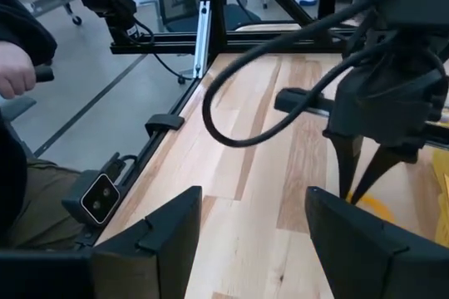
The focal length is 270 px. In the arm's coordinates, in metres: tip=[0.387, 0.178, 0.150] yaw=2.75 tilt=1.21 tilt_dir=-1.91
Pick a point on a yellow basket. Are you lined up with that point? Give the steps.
Yellow basket: pixel (446, 166)
Where the gripper would land, going straight down: below the picture
Gap right in the picture ≈ 0.186 m
Gap up in the picture ≈ 0.117 m
Picture right, in the arm's axes = (cos(yaw), sin(yaw)) = (cos(2.75), sin(2.75)) = (-0.924, 0.382)
Picture up, in the arm's axes = (-sin(yaw), cos(yaw)) = (-0.382, -0.924)
Move = gap right × picture right + gap up × picture up = 0.186 × (-0.924, 0.382) + 0.117 × (-0.382, -0.924) = (-0.217, -0.037) m
Target = tip + move = (0.387, 0.178) + (-0.217, -0.037) = (0.170, 0.141) m
Length of the move = √((-0.217)² + (-0.037)²) = 0.220 m
Lined up (within 0.02 m)? 0.220 ≥ 0.02, so no
